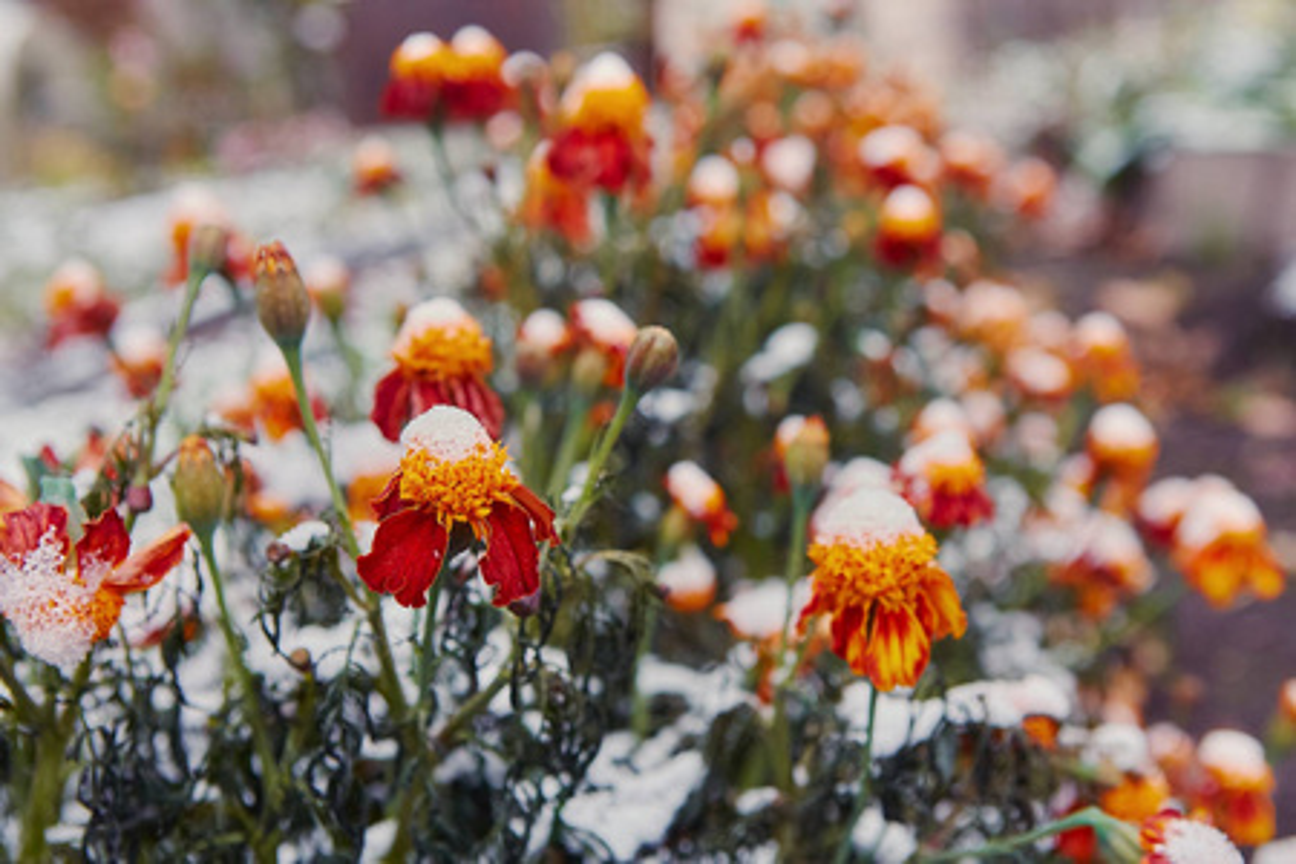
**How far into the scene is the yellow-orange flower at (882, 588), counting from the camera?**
42.0 cm

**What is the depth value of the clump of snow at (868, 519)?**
42.7 cm

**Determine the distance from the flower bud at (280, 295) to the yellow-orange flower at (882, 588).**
15.7 cm

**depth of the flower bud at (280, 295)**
42.7 cm

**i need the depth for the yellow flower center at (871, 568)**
42.1 cm

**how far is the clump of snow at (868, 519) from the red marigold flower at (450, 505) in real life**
10.3 cm

